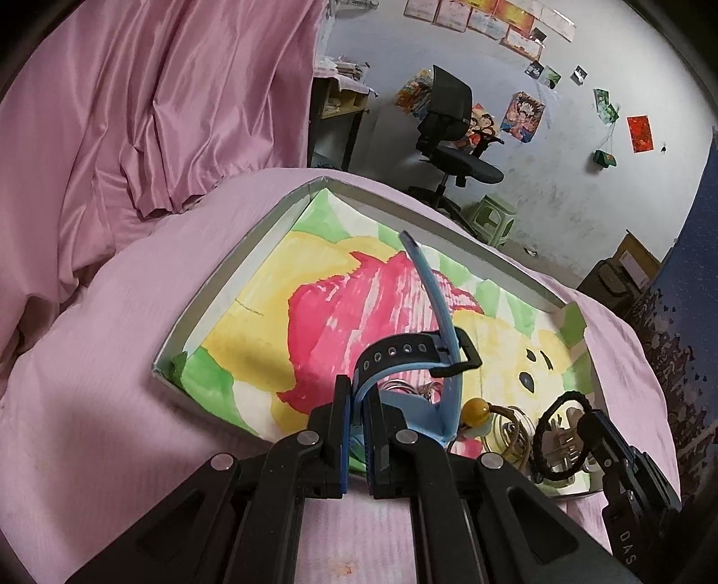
The spot at pixel (370, 326) — depth, in inches?
Answer: 7.6
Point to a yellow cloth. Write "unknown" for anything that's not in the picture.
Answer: unknown
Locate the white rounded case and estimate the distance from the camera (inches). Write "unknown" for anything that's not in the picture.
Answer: unknown
shallow grey box visible? (yes/no)
Answer: Yes.
